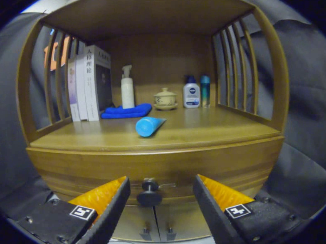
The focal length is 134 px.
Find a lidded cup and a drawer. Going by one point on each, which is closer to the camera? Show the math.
Lidded cup: pixel (165, 98), depth ~ 42.4 cm
Drawer: pixel (158, 169), depth ~ 18.2 cm
Compare the depths: 18.2 < 42.4
Closer to the camera: drawer
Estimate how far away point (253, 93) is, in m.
0.265
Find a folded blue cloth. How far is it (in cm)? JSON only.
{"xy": [127, 111], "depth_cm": 36.8}
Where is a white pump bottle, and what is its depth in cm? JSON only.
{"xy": [127, 87], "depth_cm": 43.4}
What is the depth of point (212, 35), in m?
0.385
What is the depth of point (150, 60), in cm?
44.7
